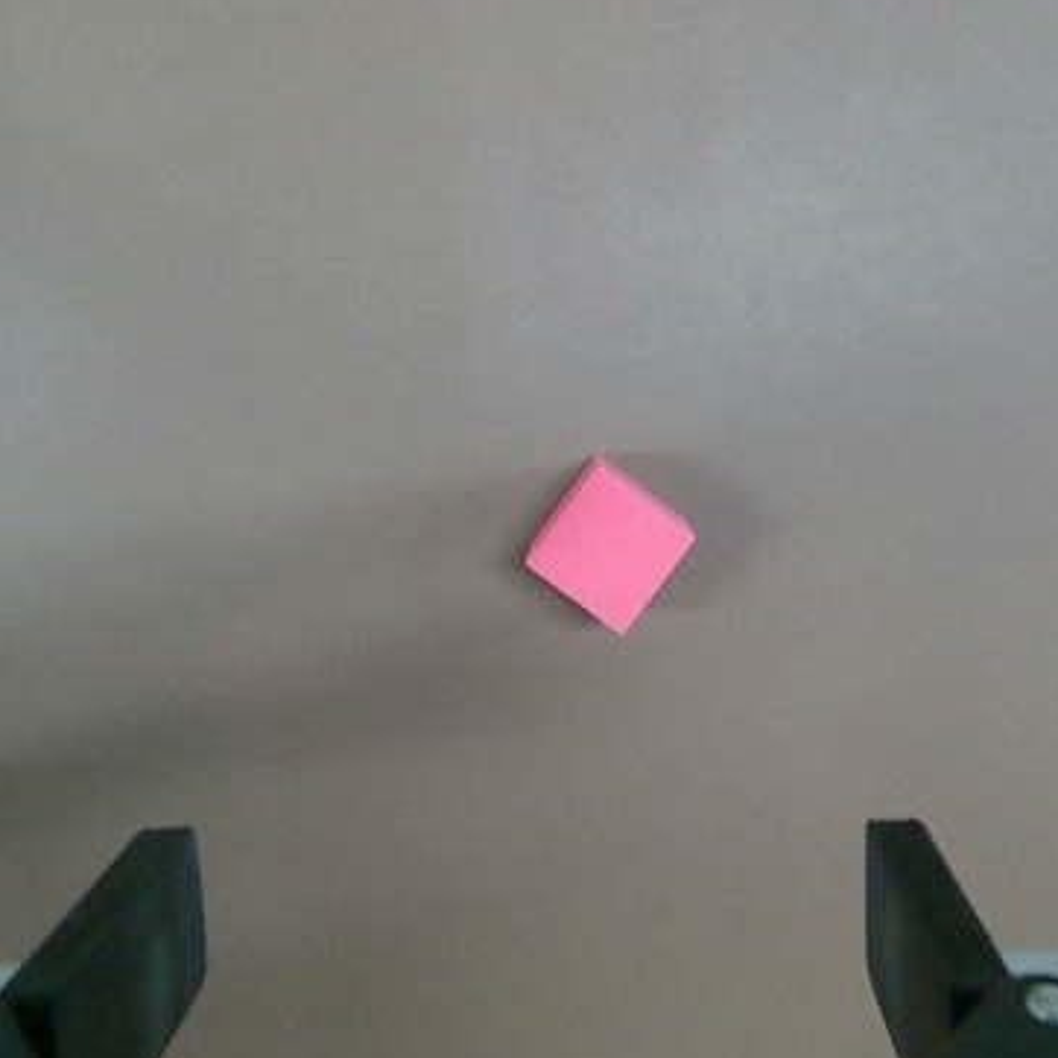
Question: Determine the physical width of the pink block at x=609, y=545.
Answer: 0.063 m

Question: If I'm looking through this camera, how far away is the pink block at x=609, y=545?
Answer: 0.542 m

